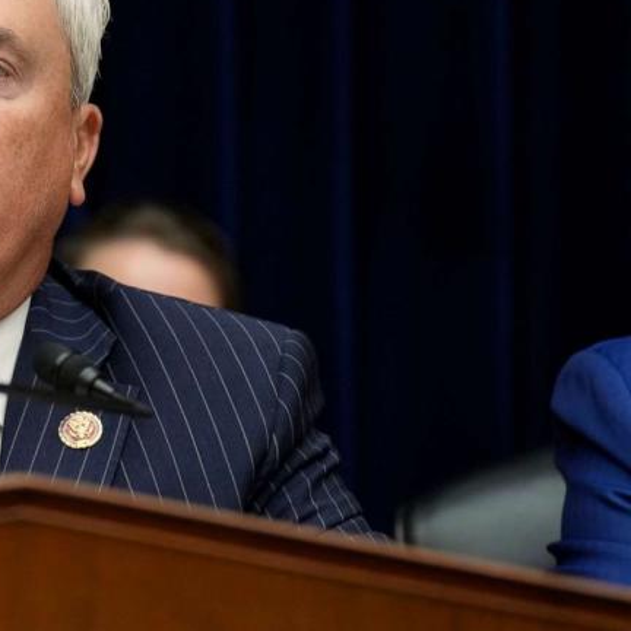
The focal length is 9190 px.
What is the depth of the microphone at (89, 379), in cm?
482.6
